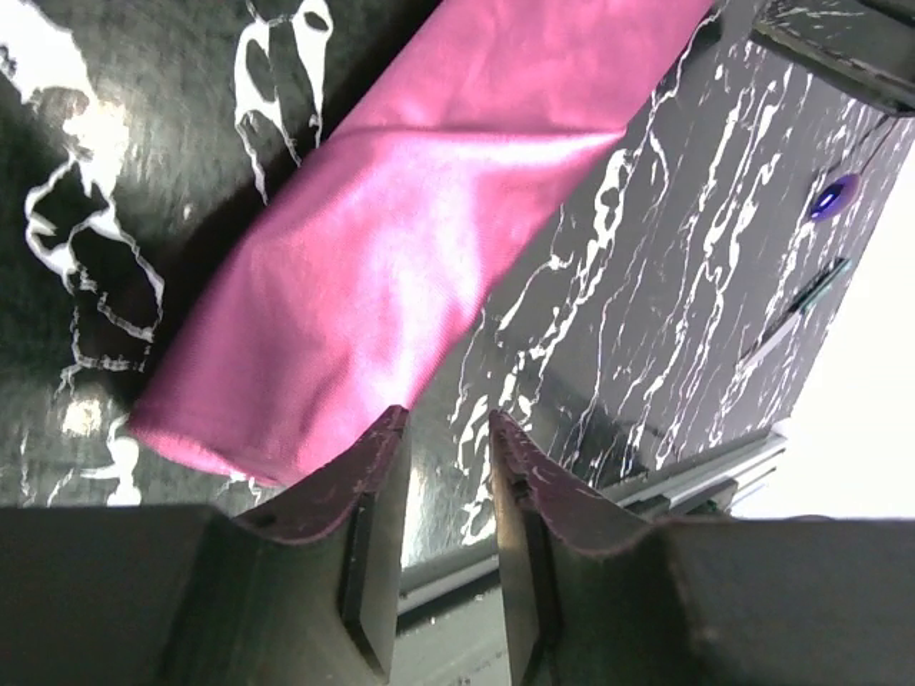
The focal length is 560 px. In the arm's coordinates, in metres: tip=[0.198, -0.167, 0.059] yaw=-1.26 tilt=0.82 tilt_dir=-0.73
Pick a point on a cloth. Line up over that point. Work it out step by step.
Cloth: at (325, 322)
Spot straight below the gripper: (394, 382)
Gap right in the picture ≈ -0.018 m
Gap up in the picture ≈ 0.024 m
Picture right, in the arm's axes = (cos(yaw), sin(yaw)) = (cos(-1.26), sin(-1.26)) = (0.306, -0.952)
Picture up, in the arm's axes = (-sin(yaw), cos(yaw)) = (0.952, 0.306)
Move = gap right × picture right + gap up × picture up = -0.018 × (0.306, -0.952) + 0.024 × (0.952, 0.306) = (0.017, 0.024) m
New position = tip + move = (0.198, -0.167) + (0.017, 0.024) = (0.215, -0.143) m
Length of the move = √(0.017² + 0.024²) = 0.029 m
Lined up before the move (within 0.02 m)? 0.029 ≥ 0.02, so no
